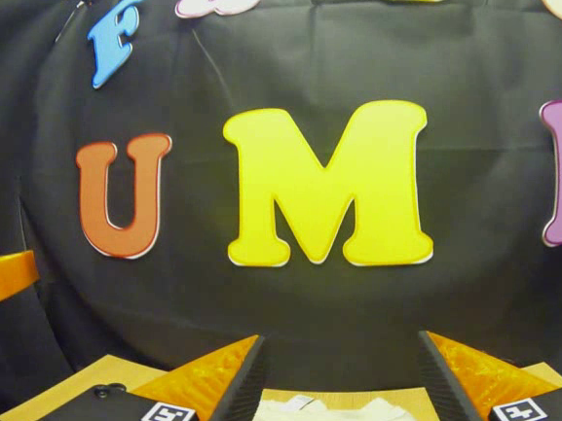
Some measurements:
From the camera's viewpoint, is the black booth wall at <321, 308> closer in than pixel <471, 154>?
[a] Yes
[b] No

b

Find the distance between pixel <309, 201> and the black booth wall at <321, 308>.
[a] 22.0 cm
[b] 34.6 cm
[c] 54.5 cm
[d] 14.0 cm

a

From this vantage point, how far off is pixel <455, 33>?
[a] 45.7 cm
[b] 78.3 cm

a

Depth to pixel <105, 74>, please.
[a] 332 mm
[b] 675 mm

b

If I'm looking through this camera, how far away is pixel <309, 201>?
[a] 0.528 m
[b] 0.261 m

a

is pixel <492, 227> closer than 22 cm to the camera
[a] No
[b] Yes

a

